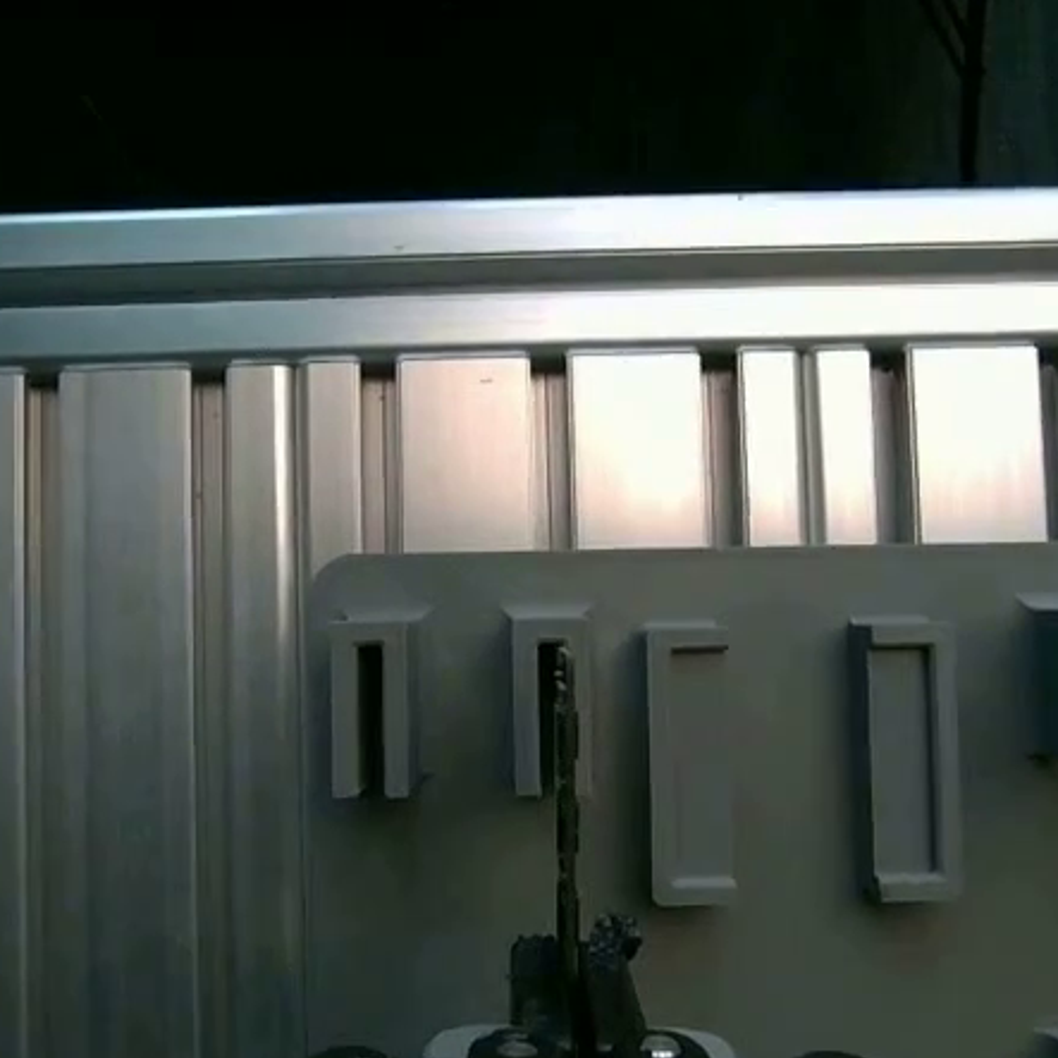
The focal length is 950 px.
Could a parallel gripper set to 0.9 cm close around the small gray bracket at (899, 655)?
no
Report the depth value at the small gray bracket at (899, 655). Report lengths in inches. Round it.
The camera is 8 in from the small gray bracket at (899, 655).
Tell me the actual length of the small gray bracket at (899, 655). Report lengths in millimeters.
Around 59 mm, longest side.
